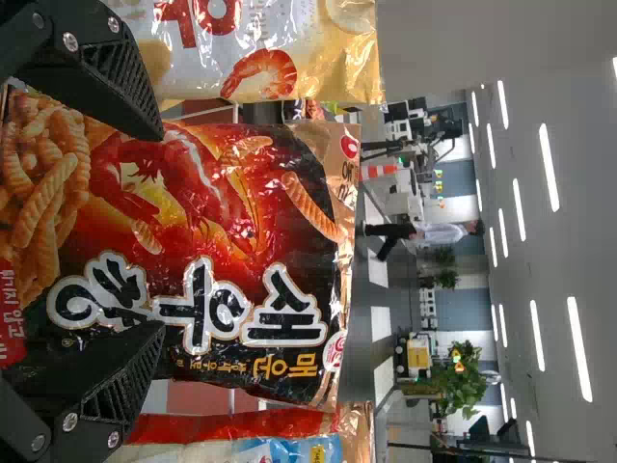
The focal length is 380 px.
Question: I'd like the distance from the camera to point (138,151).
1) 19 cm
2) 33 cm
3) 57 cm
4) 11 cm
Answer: 1

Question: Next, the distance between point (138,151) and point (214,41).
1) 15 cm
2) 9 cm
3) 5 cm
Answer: 2

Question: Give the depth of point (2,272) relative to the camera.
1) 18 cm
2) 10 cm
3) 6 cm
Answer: 1

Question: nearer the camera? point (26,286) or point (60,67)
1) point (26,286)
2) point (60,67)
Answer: 2

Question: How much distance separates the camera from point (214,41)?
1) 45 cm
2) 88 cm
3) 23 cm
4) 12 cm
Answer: 3

